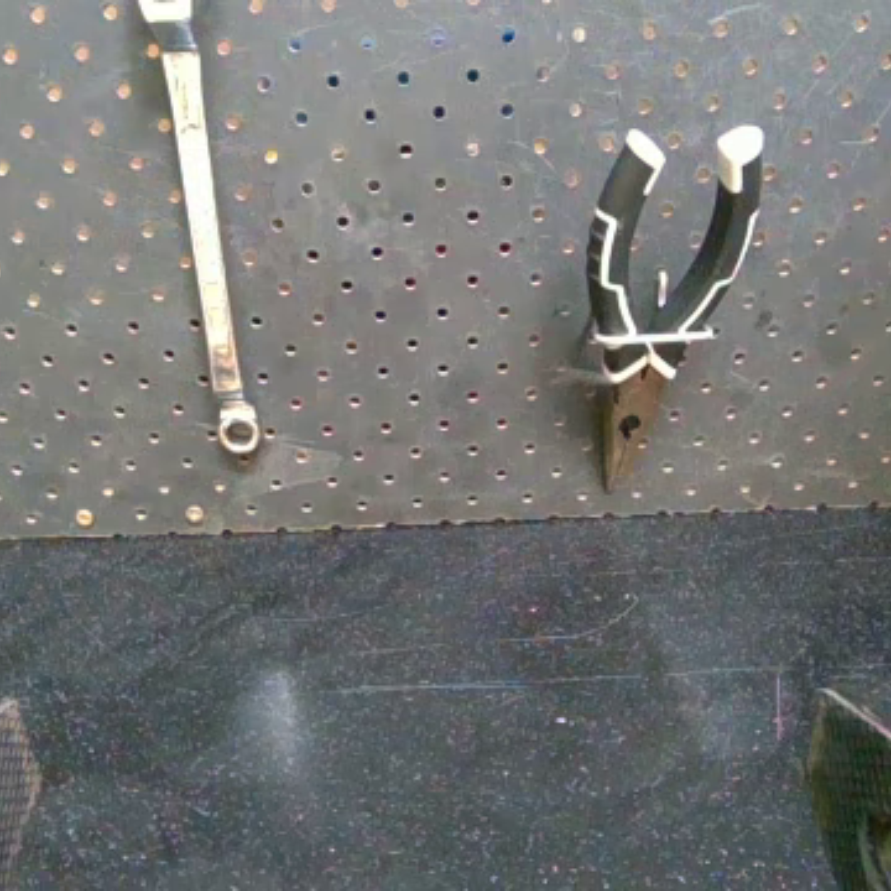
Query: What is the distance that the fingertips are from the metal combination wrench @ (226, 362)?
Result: 26.4 centimeters
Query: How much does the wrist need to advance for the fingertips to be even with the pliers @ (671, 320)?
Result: 23.0 centimeters
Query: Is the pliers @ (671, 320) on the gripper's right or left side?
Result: right
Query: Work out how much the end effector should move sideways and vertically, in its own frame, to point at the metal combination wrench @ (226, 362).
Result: 8.9 centimeters to the left, then 4.5 centimeters down
